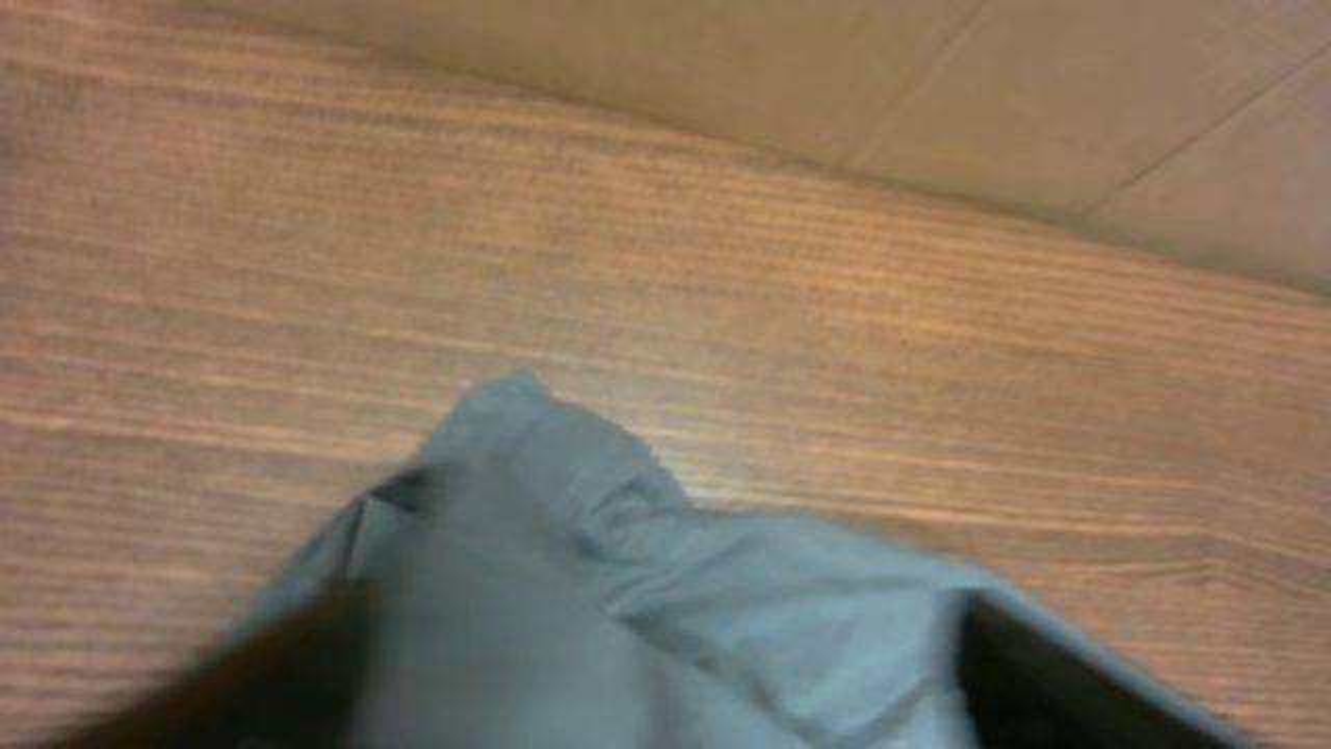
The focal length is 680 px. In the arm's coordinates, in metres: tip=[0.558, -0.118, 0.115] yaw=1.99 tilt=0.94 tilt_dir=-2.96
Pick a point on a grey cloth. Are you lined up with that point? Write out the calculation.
Grey cloth: at (608, 616)
Spot straight below the gripper: (542, 657)
Gap right in the image ≈ 0.020 m
Gap up in the image ≈ 0.012 m
Image right, in the arm's axes = (cos(yaw), sin(yaw)) = (cos(1.99), sin(1.99)) = (-0.407, 0.913)
Image up, in the arm's axes = (-sin(yaw), cos(yaw)) = (-0.913, -0.407)
Move = gap right * image right + gap up * image up = 0.020 * (-0.407, 0.913) + 0.012 * (-0.913, -0.407) = (-0.019, 0.013) m
New position = tip + move = (0.558, -0.118) + (-0.019, 0.013) = (0.539, -0.105) m
Distance to move = sqrt((-0.019)^2 + 0.013^2) = 0.023 m
Lined up (within 0.02 m)? 0.023 >= 0.02, so no
